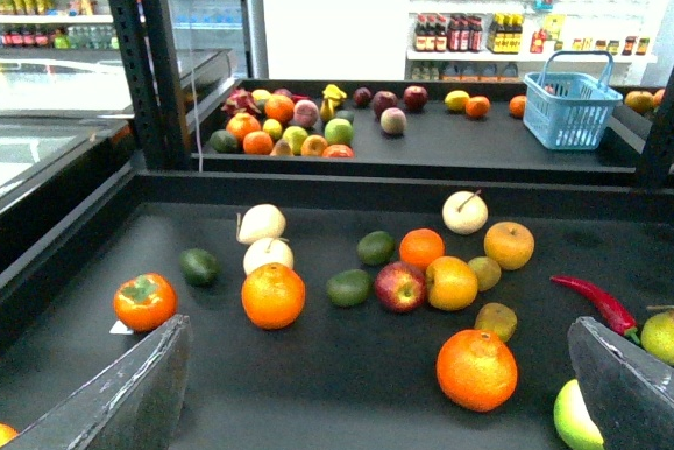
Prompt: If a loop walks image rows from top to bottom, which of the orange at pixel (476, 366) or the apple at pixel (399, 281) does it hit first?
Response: the apple

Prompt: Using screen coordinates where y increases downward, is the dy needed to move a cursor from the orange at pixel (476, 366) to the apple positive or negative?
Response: negative

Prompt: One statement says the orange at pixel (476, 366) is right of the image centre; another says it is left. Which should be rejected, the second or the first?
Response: the second

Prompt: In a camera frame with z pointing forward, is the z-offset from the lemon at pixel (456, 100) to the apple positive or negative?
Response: negative

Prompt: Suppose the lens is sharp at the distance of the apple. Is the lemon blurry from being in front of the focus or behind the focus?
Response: behind the focus

